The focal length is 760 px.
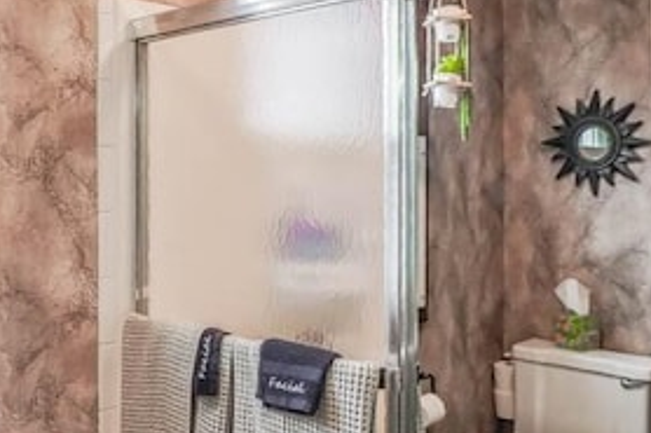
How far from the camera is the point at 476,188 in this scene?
10.5 ft

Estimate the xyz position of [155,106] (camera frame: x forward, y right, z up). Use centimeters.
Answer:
(198, -45, 29)

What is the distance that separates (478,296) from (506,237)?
0.96 feet

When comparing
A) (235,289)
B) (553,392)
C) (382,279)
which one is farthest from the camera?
(553,392)

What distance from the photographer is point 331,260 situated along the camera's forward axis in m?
1.56

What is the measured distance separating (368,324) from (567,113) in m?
1.97

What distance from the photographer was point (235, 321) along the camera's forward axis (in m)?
1.75

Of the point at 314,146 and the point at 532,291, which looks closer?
the point at 314,146

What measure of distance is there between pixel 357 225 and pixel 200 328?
0.50 metres

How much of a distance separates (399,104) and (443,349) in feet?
5.76

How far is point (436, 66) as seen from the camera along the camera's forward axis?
95.9 inches

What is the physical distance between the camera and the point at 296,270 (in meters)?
1.62

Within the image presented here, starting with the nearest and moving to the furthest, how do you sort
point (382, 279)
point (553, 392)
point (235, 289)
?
point (382, 279) → point (235, 289) → point (553, 392)

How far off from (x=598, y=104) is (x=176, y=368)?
2.07m

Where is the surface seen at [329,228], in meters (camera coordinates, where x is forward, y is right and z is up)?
(1.57, 0.00, -0.03)

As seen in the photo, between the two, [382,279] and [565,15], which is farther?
[565,15]

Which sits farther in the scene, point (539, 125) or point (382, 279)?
point (539, 125)

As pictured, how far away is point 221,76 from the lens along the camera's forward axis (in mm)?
1788

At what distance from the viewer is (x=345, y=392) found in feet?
4.68

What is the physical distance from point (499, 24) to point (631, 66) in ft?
1.69

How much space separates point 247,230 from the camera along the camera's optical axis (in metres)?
1.73

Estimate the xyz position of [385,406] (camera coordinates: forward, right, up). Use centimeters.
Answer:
(143, 11, -36)

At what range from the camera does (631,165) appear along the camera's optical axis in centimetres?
309
